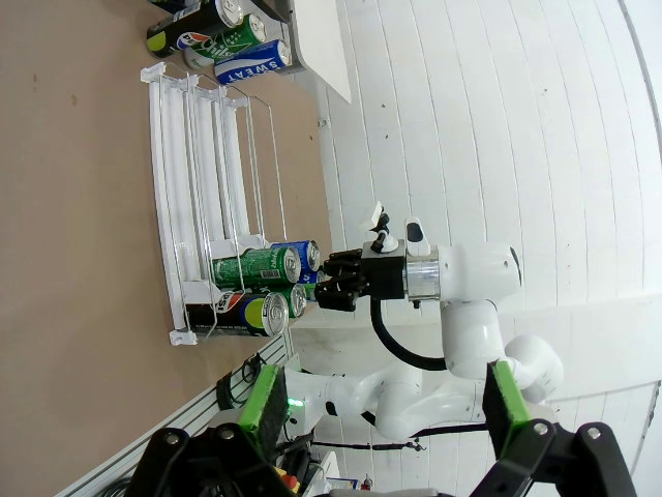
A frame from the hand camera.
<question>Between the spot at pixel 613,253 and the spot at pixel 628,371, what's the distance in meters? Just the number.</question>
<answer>0.68</answer>
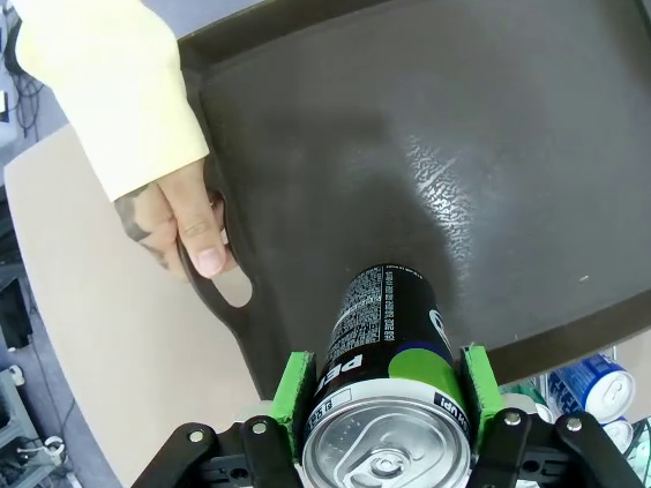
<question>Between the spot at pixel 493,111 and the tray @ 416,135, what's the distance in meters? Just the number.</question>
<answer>0.05</answer>
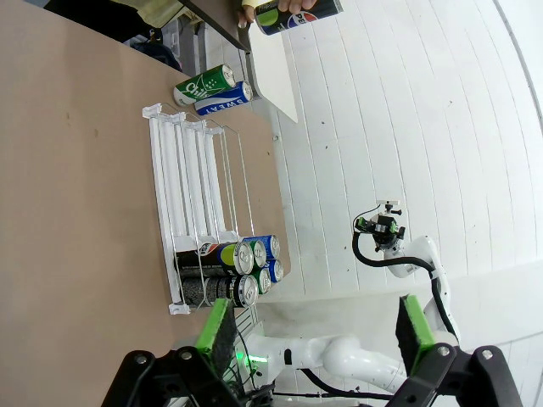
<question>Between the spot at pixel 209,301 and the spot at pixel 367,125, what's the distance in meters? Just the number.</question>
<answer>1.70</answer>
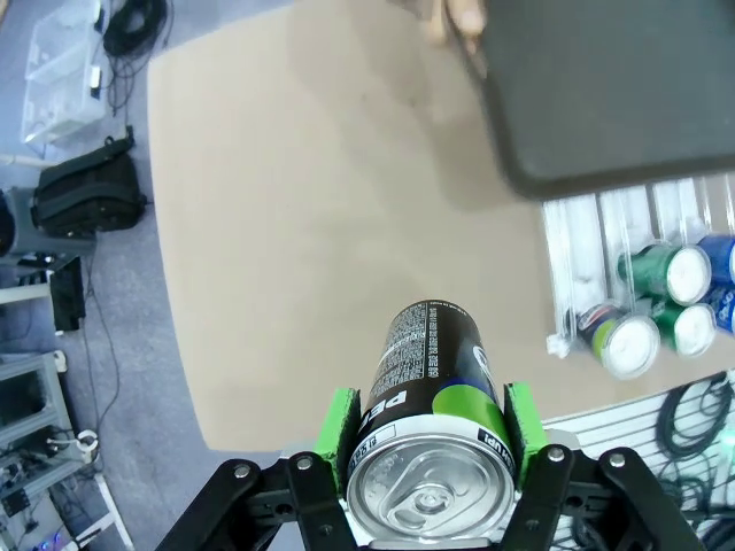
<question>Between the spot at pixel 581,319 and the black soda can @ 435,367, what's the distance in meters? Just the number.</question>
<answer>0.31</answer>
